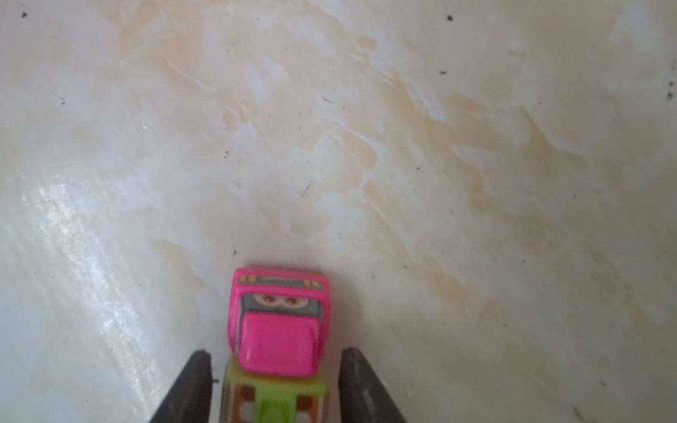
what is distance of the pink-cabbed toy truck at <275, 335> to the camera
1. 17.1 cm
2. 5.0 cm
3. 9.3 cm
3
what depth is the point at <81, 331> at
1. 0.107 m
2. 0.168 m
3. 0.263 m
1
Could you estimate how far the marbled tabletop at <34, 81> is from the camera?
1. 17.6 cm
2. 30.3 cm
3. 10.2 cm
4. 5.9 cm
3
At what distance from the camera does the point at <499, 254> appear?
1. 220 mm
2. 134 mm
2
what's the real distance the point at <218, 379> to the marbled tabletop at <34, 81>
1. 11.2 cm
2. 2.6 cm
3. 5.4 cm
1
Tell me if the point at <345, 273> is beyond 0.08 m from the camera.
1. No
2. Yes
2
